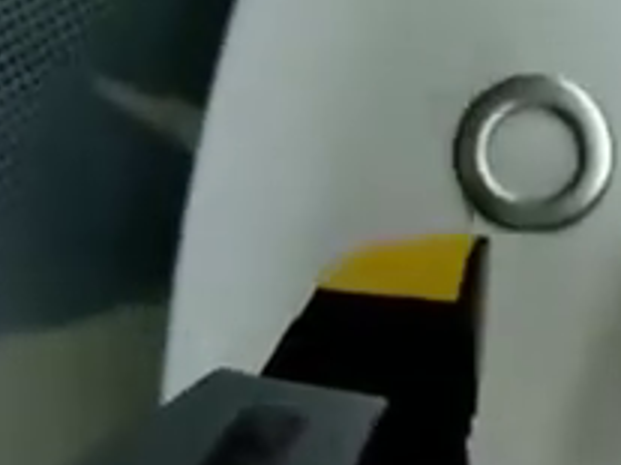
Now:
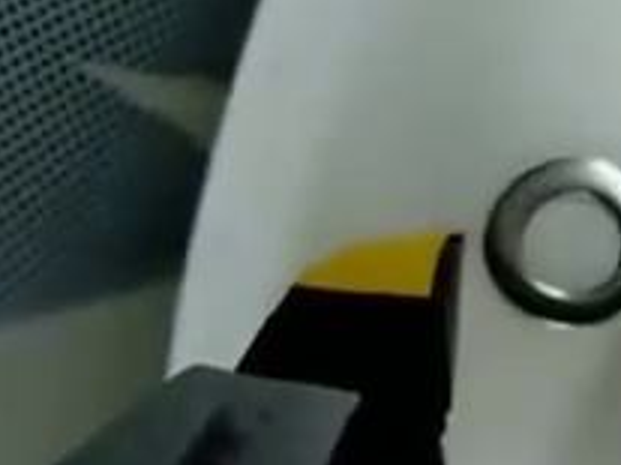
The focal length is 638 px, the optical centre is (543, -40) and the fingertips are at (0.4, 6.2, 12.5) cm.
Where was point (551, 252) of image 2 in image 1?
[511, 162]
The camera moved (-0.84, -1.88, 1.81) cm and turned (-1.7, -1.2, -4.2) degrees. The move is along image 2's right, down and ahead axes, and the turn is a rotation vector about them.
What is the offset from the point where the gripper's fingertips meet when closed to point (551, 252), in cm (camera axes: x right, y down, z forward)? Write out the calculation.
In image 1: (511, 162)
Lens distortion: too large to triangulate
Depth by eye ≈ 12.0 cm
Right of the camera ≈ 0.2 cm
Down from the camera ≈ 5.9 cm
Offset = (right, down, depth) - fingertips = (0.2, 5.9, 12.0) - (0.4, 6.2, 12.5) = (-0.2, -0.3, -0.5) cm
Would closing now pinch that exact spot? yes
